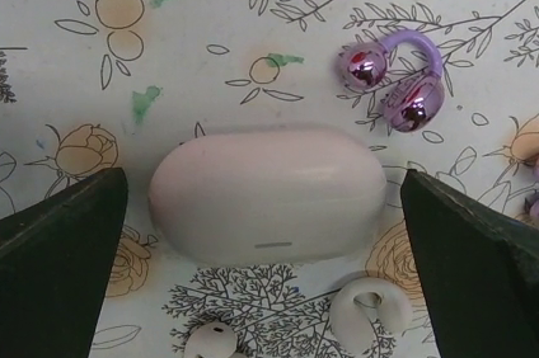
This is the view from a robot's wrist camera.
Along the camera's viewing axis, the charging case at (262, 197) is 5 in out.
